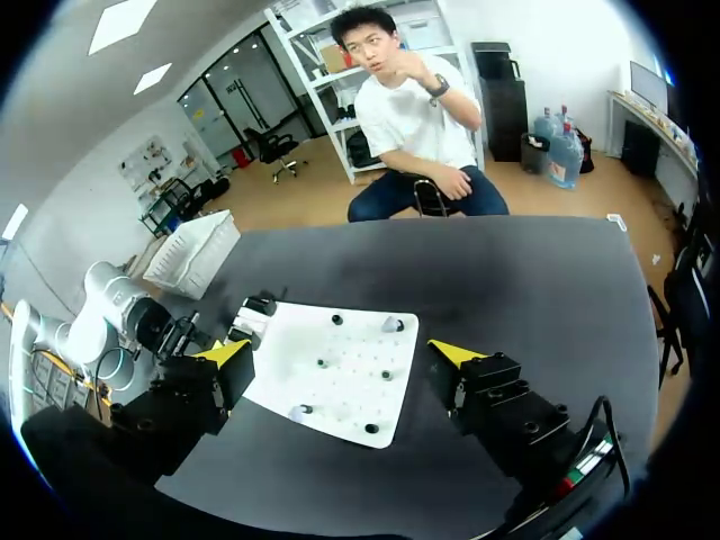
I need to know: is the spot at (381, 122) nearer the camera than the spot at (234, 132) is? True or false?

True.

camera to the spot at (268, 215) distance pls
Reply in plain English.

The scene depth at the spot at (268, 215) is 2.33 meters.

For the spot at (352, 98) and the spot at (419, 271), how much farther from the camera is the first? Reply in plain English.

How much farther the spot at (352, 98) is than the spot at (419, 271) from the camera: 1.44 meters.

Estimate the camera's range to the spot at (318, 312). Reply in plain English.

In camera coordinates, the spot at (318, 312) has a depth of 0.33 meters.

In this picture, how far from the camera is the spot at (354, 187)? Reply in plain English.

From the look of it, the spot at (354, 187) is 2.05 meters from the camera.

